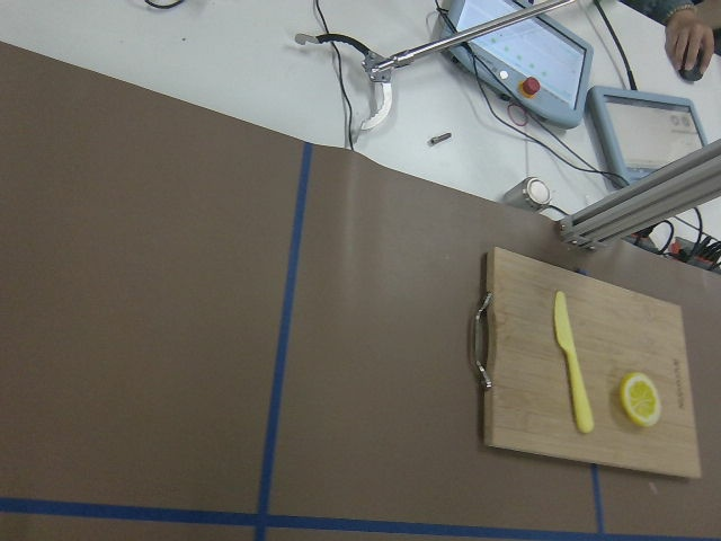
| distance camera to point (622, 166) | 0.960m |
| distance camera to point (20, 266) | 0.453m |
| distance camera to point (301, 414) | 0.512m |
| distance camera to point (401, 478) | 0.532m |
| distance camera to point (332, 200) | 0.596m |
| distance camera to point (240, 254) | 0.536m |
